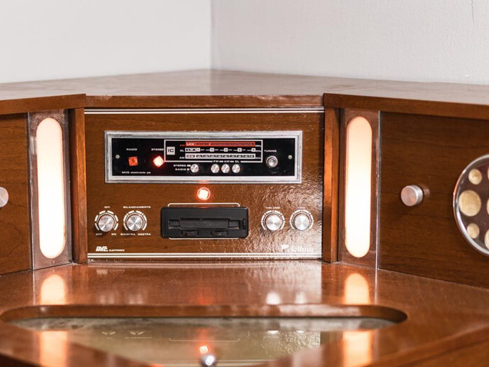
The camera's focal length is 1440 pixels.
(1) Does the silver trim strip seen at (210,110) lie beyond 300cm of the camera?
Solution: No
(2) Range to the radio faceplate seen at (201,197)? A rough figure will do.
Solution: 195cm
(3) distance camera the oval glass insert seen at (204,337)
A rough figure will do.
Solution: 170cm
(4) Camera-to-illuminated light strip seen at (358,187) range? A rough figure will do.
Solution: 193cm
(5) Can you tell how far point (21,272) is from the camera? A rough figure will do.
Solution: 193cm
(6) Quick check: how far is the silver trim strip seen at (210,110) from the illuminated light strip seen at (358,187)? A rough figure will do.
Solution: 22cm
(7) closer one? point (234,119) / point (411,326)
Solution: Point (411,326)
(8) Is it more than 400cm from the camera to point (410,228)?
Solution: No
